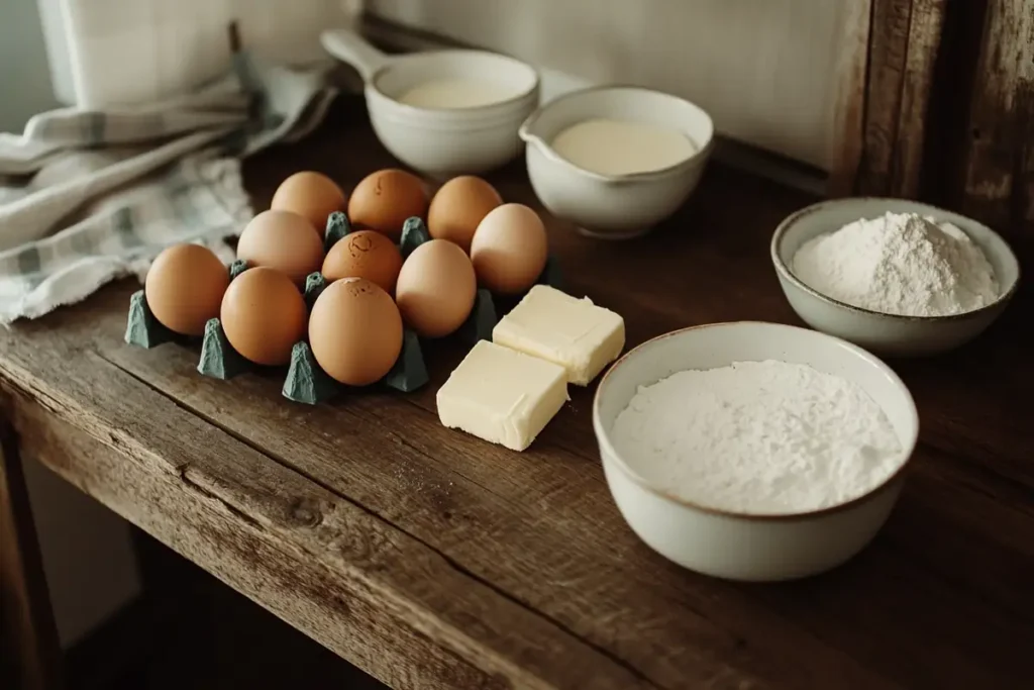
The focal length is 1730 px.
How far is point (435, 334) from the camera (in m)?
0.900
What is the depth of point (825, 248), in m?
0.919
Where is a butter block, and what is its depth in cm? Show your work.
Position in the image: (502, 395)
Opposite edges: (437, 398), (566, 392)
Span in pixels = √((566 - 437)² + (398 - 392)²) = 129 px
Actual span ≈ 6.3 cm
Distance from the camera = focal length · actual span / span in pixels = 1730 · 6.3 / 129 = 84.5 cm
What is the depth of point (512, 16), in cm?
116.2
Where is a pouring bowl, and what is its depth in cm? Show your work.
Position in the image: (441, 126)
Opposite edges: (319, 37), (522, 144)
Span in pixels = √((522 - 319)² + (144 - 37)²) = 229 px
Actual span ≈ 13.9 cm
Distance from the camera = focal length · actual span / span in pixels = 1730 · 13.9 / 229 = 105.0 cm
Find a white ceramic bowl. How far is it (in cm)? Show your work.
Position in the image: (741, 529)
Opposite edges: (593, 418), (897, 496)
Span in pixels = √((897 - 593)² + (496 - 418)²) = 314 px
Actual span ≈ 13.8 cm
Distance from the camera = focal length · actual span / span in pixels = 1730 · 13.8 / 314 = 76.0 cm
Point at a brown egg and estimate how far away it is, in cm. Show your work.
Position in the image: (354, 331)
Opposite edges: (347, 278), (362, 385)
Span in pixels = √((362 - 347)² + (385 - 278)²) = 108 px
Actual span ≈ 5.3 cm
Distance from the camera = focal length · actual span / span in pixels = 1730 · 5.3 / 108 = 84.9 cm
